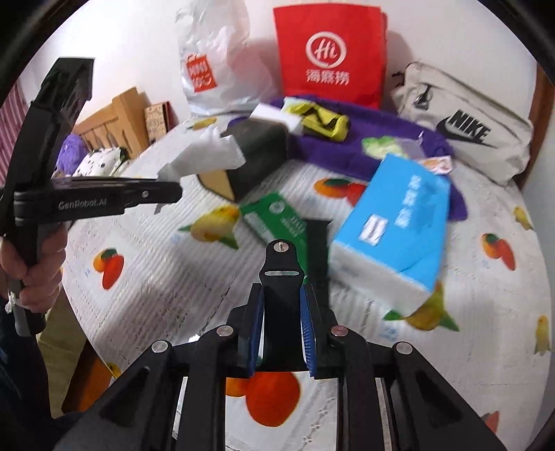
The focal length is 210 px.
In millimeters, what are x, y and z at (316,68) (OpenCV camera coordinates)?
(75, -360, 349)

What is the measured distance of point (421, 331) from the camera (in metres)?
0.15

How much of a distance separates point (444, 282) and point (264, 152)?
0.855 ft

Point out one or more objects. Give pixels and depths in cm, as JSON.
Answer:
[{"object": "blue tissue pack", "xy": [392, 229], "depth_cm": 14.9}]

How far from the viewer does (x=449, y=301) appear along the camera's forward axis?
0.16m

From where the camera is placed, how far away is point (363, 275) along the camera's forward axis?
6.21 inches

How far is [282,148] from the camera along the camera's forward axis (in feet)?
0.92

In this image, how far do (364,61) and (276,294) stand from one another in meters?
0.45

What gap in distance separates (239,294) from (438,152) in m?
0.37

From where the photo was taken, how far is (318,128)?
30.9 centimetres

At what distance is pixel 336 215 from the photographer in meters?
0.24

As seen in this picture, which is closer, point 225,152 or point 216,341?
point 216,341

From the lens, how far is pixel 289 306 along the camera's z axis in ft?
0.39

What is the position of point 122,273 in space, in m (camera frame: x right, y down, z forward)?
(-0.202, 0.048, 0.211)

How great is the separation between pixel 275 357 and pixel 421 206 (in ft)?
0.55

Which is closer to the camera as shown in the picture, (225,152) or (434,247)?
(434,247)

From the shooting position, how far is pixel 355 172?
269 mm

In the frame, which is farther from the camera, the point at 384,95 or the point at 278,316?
the point at 384,95
